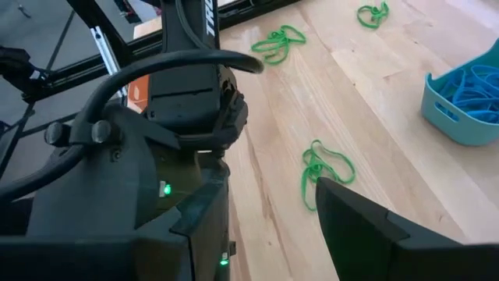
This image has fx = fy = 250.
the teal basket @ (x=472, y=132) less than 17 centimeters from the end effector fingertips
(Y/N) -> N.
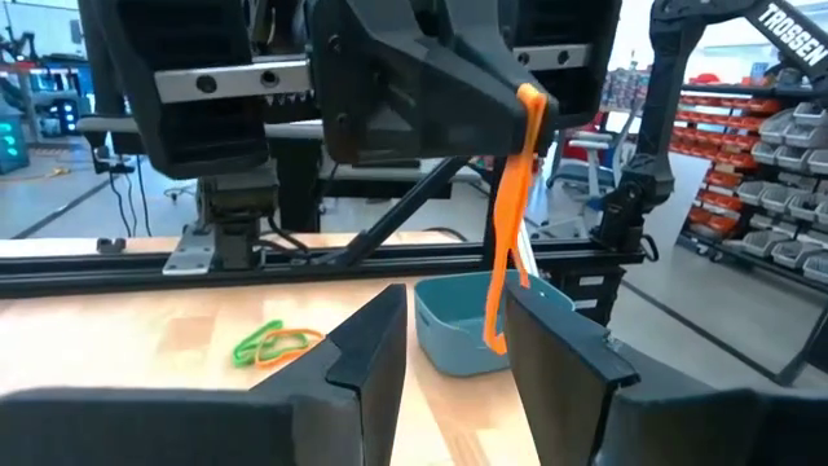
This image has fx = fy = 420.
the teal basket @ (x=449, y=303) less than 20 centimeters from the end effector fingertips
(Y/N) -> N.
